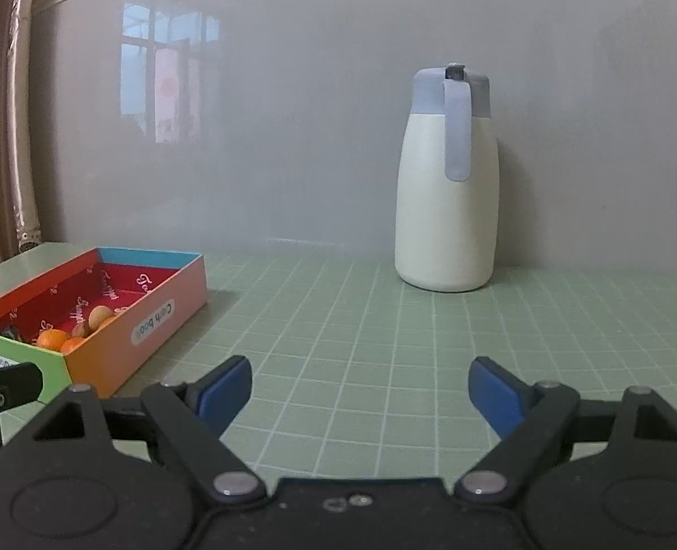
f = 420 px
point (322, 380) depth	34.6 cm.
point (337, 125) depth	60.3 cm.
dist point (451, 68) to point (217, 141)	39.9 cm.
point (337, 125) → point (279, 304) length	29.0 cm.
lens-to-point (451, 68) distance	42.2 cm.
